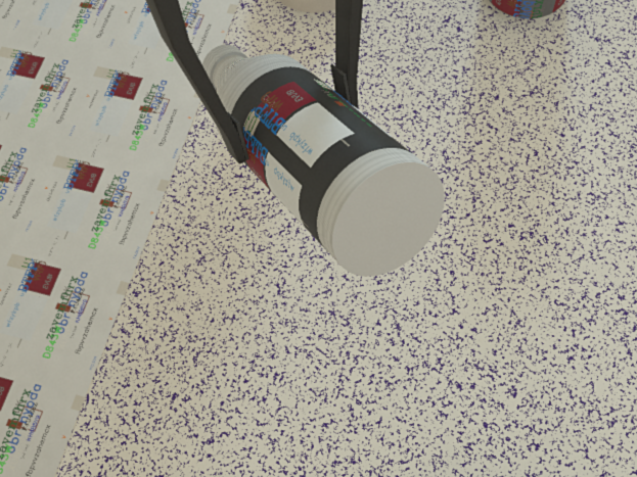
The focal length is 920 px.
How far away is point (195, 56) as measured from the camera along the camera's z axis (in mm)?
449

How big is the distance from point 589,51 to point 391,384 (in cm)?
33.1

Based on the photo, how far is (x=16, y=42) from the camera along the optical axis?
76.59 inches

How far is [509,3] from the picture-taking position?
764 mm

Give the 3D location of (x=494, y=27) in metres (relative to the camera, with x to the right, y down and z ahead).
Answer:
(0.149, -0.180, 0.779)

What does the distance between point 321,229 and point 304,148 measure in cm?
4.4

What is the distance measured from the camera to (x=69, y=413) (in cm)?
159.7

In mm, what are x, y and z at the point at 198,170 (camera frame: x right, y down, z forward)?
(-95, -55, 731)

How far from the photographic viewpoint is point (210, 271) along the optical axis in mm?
693

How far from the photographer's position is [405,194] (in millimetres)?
443

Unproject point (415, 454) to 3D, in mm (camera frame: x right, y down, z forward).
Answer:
(66, 146, 630)

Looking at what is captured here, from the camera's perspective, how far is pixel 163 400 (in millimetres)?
652

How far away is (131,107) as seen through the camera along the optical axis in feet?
6.11

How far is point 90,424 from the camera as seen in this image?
64.6 cm
